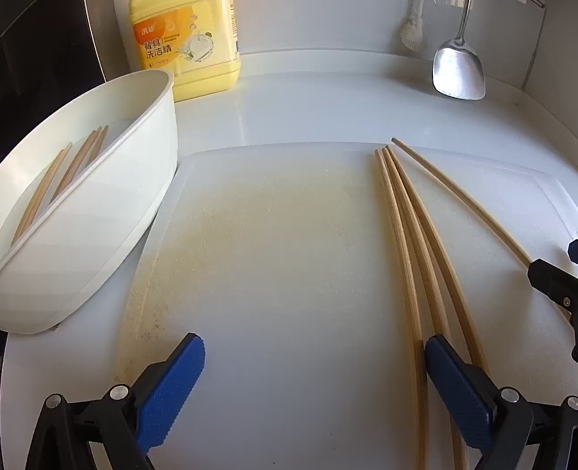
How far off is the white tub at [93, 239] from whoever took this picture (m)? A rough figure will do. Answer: From where the picture was taken, the white tub at [93, 239] is about 0.12 metres away.
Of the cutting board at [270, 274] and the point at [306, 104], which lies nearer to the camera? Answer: From the camera's viewpoint, the closer of the cutting board at [270, 274] and the point at [306, 104] is the cutting board at [270, 274].
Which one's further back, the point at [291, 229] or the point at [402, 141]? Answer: Of the point at [291, 229] and the point at [402, 141], the camera is farther from the point at [402, 141].
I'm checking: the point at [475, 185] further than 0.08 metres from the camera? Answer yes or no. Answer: Yes
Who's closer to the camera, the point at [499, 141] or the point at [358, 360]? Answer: Of the two, the point at [499, 141] and the point at [358, 360], the one nearest the camera is the point at [358, 360].
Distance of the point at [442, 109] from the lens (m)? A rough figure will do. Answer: In camera coordinates, the point at [442, 109] has a depth of 0.29 metres.
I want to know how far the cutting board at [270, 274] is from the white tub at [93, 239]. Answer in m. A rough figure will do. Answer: As the crow flies, the cutting board at [270, 274] to the white tub at [93, 239] is 0.10 metres.
